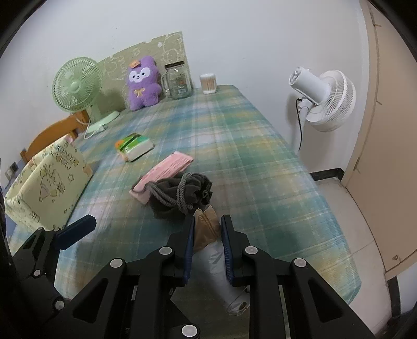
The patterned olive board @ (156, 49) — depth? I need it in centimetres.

46.8 cm

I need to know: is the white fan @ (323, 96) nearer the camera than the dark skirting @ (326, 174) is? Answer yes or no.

yes

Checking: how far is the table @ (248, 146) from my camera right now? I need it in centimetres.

23.2 cm

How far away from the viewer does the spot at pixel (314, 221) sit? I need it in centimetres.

12.7 cm

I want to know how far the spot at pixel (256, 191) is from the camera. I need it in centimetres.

16.8 cm

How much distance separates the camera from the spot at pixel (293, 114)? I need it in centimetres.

68.2 cm

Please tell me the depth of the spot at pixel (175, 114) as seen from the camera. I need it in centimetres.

39.6 cm

